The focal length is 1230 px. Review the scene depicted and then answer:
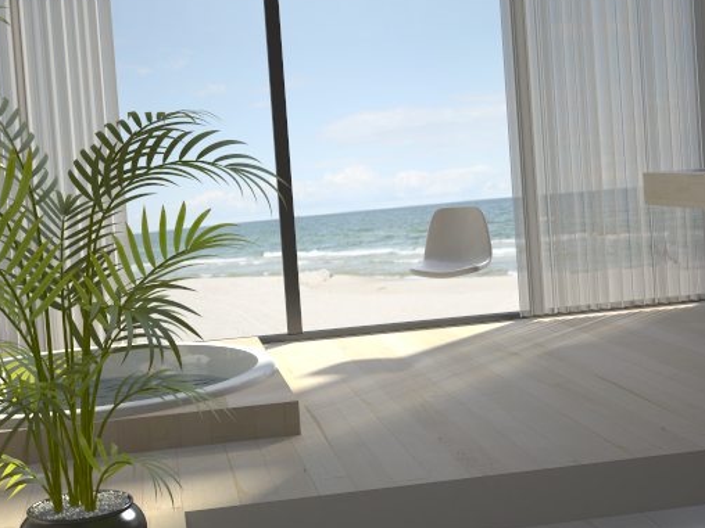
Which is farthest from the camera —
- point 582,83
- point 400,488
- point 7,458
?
point 582,83

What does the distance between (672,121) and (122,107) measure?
10.8 metres

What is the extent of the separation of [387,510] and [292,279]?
303 cm

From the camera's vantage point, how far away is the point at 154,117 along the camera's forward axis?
16.5 m

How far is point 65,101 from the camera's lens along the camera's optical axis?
6250 millimetres

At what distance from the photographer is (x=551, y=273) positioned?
22.2 ft

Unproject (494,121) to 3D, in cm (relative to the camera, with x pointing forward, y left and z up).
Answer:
(1687, -196, 198)

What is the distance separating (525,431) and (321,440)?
0.72 meters

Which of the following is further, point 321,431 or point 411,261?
point 411,261

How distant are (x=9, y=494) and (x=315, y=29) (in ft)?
43.9

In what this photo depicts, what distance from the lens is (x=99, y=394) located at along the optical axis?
5.46 m

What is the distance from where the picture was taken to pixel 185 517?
11.9 ft

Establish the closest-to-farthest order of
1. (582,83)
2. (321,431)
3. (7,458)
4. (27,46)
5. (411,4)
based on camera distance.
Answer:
(7,458)
(321,431)
(27,46)
(582,83)
(411,4)

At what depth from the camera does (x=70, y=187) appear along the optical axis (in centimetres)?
632

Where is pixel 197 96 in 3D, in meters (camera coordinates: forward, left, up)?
(16.62, 2.10, 2.29)

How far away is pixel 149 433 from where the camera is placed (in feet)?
14.5

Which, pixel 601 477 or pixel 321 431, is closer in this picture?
pixel 601 477

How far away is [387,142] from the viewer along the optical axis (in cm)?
1692

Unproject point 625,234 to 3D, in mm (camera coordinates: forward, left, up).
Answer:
(6828, -1517, 164)

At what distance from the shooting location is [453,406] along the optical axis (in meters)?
4.78

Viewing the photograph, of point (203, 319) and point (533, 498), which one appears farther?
point (203, 319)

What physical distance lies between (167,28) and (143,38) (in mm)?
345

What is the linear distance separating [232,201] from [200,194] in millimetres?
445
